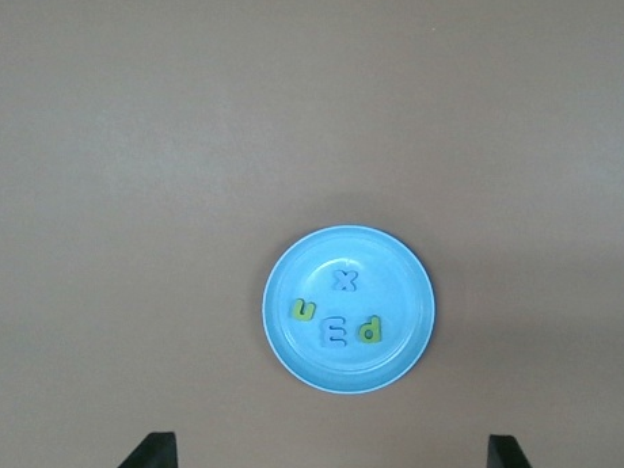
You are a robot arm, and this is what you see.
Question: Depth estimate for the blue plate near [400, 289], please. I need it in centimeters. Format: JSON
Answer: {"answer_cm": 61.8}

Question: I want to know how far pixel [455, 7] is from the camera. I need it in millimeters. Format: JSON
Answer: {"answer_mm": 601}

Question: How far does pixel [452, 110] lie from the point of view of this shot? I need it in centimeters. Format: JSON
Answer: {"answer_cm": 60.7}

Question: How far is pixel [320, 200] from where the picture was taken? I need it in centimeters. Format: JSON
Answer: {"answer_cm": 62.5}

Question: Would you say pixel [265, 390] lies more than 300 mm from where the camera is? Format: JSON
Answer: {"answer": true}

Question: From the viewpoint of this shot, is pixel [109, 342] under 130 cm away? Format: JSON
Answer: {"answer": true}

